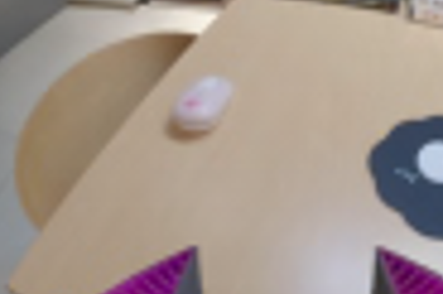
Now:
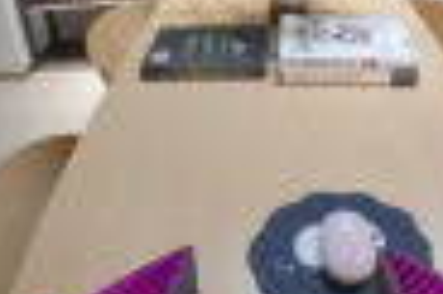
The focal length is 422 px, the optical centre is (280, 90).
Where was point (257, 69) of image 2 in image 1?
[390, 2]
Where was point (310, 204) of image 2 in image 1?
[435, 124]
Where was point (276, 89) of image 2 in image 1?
[406, 24]
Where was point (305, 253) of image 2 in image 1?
[427, 166]
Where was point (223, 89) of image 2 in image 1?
[354, 15]
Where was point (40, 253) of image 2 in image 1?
[141, 126]
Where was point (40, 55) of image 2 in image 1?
out of view
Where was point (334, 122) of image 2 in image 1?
out of view
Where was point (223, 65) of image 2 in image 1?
out of view
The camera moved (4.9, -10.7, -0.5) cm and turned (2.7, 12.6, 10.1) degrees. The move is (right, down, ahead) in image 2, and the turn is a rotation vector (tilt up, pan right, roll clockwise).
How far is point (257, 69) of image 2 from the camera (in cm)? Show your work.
Match in image 1: (390, 2)
Lens distortion: too large to triangulate
Depth ~ 79.4 cm
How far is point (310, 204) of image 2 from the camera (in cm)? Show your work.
Match in image 1: (435, 124)
Lens distortion: too large to triangulate
Depth ~ 54.0 cm
